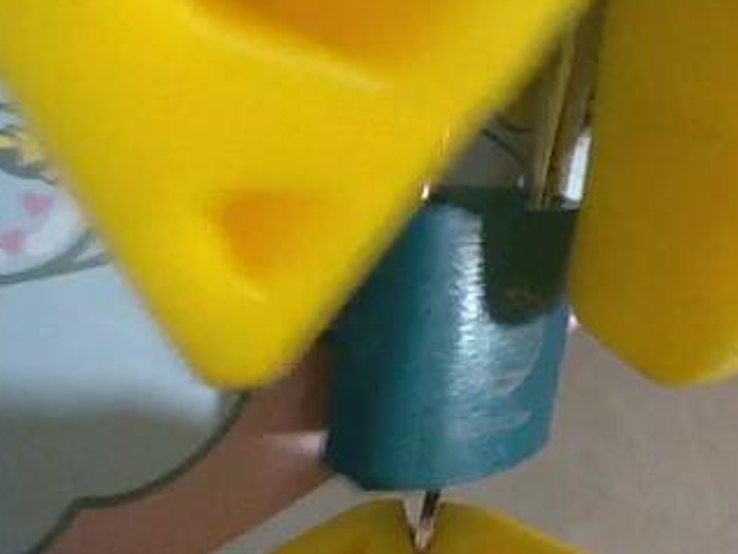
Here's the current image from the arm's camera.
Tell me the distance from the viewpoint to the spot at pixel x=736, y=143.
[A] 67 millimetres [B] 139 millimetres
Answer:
[A]
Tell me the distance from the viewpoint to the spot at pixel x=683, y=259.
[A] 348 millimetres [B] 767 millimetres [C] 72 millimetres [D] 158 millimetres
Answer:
[C]
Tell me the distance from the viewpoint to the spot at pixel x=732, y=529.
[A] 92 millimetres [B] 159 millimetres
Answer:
[B]
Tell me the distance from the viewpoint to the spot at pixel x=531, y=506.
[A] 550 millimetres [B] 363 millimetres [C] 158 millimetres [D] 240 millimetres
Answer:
[C]
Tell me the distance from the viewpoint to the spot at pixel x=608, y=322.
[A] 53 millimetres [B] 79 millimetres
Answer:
[B]
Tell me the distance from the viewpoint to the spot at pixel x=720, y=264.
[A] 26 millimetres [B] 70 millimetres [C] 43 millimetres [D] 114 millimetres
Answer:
[B]
